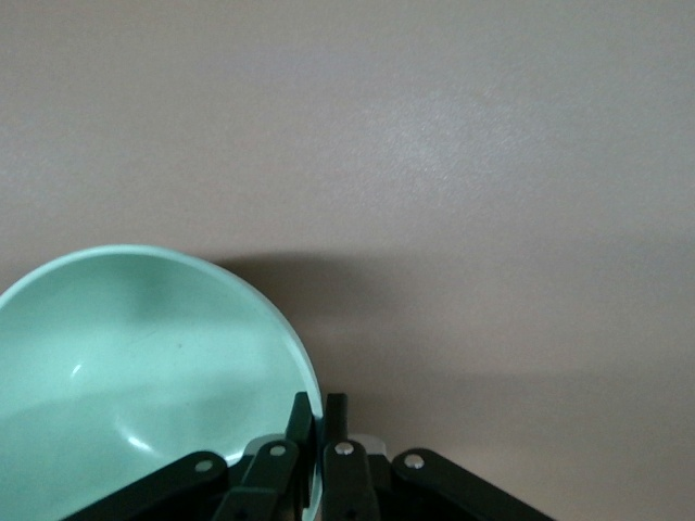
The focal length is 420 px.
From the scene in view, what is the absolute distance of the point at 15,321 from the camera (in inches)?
5.73

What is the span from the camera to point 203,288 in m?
0.174

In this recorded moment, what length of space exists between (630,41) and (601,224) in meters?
0.079

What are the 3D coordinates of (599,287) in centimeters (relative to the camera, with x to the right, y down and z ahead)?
(11.4, 1.1, 19.0)

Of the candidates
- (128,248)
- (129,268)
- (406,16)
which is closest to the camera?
(128,248)

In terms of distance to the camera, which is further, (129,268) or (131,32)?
(131,32)

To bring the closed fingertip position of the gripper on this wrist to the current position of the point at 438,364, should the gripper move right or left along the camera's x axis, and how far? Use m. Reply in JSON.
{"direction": "right", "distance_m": 0.052}

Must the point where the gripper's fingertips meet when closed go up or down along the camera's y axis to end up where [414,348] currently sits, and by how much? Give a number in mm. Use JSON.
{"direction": "up", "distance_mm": 20}

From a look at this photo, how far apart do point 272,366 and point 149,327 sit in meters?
0.054

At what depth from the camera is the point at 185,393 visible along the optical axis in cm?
18.5

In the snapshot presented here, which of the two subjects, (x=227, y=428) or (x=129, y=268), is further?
(x=227, y=428)

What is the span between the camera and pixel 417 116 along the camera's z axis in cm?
18.4

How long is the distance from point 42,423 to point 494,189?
8.20 inches

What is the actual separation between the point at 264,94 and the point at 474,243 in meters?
0.114

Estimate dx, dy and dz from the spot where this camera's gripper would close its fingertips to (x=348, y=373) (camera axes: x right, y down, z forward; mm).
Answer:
(10, -8, 32)

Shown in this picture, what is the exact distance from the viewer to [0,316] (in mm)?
141

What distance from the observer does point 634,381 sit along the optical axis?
0.638 ft

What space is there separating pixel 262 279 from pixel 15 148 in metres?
0.126

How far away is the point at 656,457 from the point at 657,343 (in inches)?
2.19

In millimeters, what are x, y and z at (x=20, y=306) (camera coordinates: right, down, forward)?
(-114, 15, 144)

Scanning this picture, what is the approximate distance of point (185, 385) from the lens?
7.25 inches

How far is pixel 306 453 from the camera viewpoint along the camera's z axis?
129 mm

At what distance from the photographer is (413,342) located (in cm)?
19.4

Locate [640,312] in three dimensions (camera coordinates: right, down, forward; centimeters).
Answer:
(13.3, 2.3, 19.1)

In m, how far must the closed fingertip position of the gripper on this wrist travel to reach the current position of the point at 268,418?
0.031

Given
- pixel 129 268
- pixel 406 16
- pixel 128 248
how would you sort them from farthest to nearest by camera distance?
pixel 406 16 → pixel 129 268 → pixel 128 248

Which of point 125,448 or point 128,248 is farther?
point 125,448
